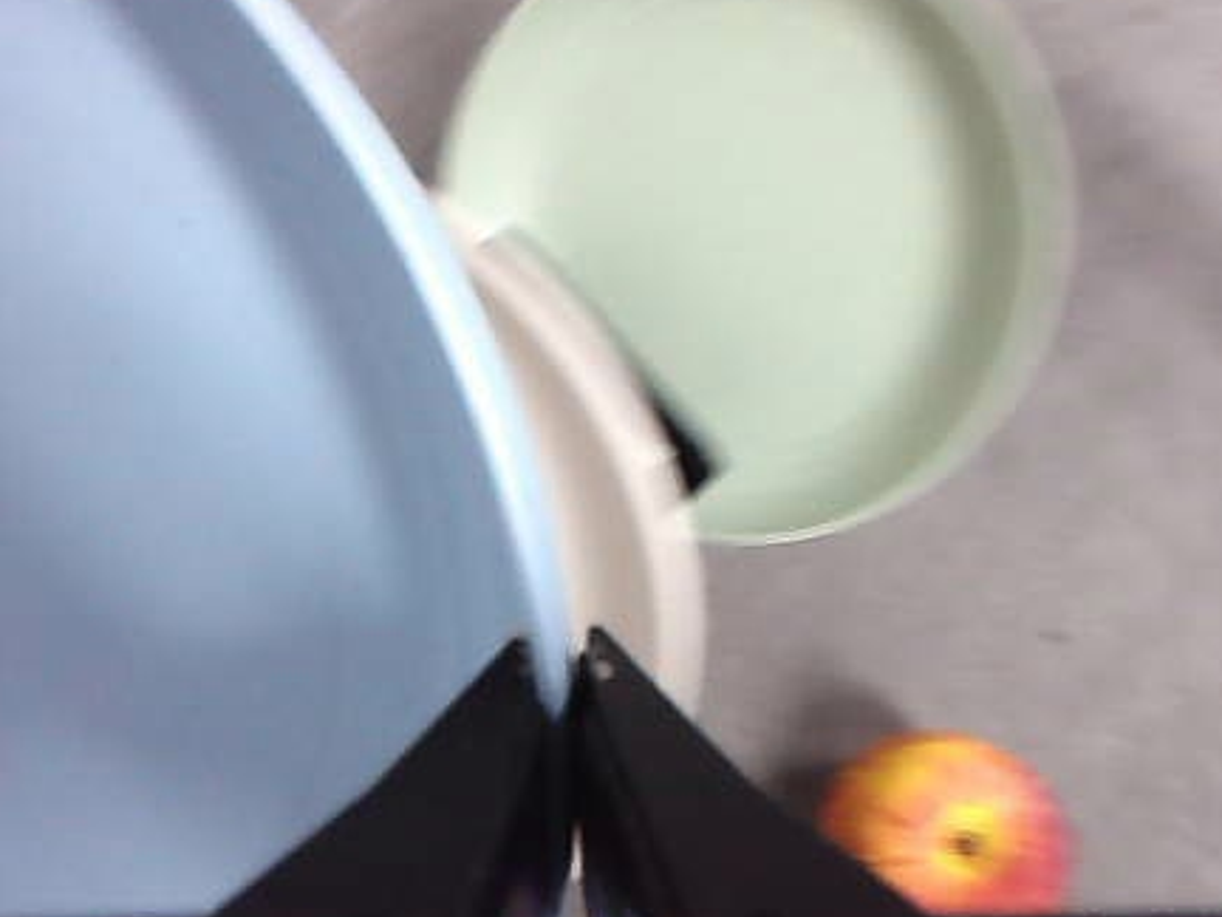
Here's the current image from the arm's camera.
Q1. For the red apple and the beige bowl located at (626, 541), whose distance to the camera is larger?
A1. the red apple

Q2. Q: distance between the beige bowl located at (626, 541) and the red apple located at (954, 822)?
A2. 177 mm

